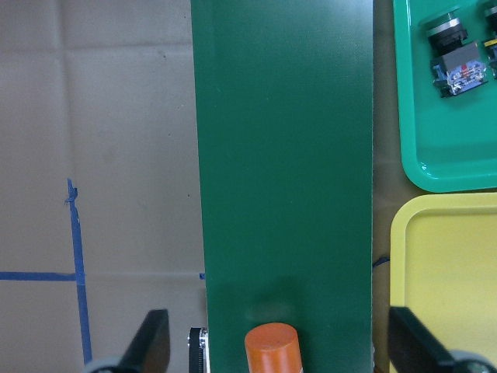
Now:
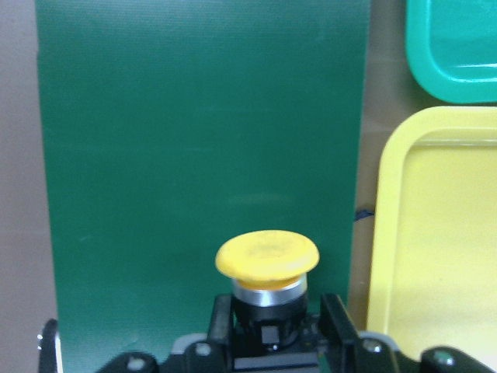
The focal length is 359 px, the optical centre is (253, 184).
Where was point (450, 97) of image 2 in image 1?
[433, 189]
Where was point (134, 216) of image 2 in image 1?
[247, 270]
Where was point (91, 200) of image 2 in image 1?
[225, 263]
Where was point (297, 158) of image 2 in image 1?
[336, 237]
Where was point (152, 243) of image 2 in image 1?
[257, 285]
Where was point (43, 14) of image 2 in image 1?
[202, 170]
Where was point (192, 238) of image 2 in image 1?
[279, 282]
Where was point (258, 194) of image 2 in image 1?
[315, 257]
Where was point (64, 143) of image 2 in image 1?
[211, 233]
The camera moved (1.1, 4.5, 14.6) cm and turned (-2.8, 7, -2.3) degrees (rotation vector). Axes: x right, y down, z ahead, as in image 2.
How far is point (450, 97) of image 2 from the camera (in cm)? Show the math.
Same point in image 1: (433, 189)
Lens distortion: small
With the camera's turn undone = (433, 189) rotated by (2.8, -7, 2.3) degrees = (381, 178)
Parallax in y = 178 - 97 = 81 px
Pixels from centre = 178 - 184 = -6 px
Depth = (focal length * move down - pixels from centre * move ahead) / parallax = (359 * 4.5 - (-6) * 14.6) / 81 = (1615.5 - (-87.6)) / 81 = 1703.1 / 81 = 21.0 cm
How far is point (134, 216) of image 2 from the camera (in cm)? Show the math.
Same point in image 1: (247, 270)
Lens distortion: small
With the camera's turn undone = (247, 270) rotated by (2.8, -7, 2.3) degrees = (200, 251)
Parallax in x = 200 - 134 = 66 px
Pixels from centre = 200 - 253 = -53 px
Depth = (focal length * move right - pixels from centre * move ahead) / parallax = (359 * 1.1 - (-53) * 14.6) / 66 = (394.9 - (-773.8)) / 66 = 1168.7 / 66 = 17.7 cm
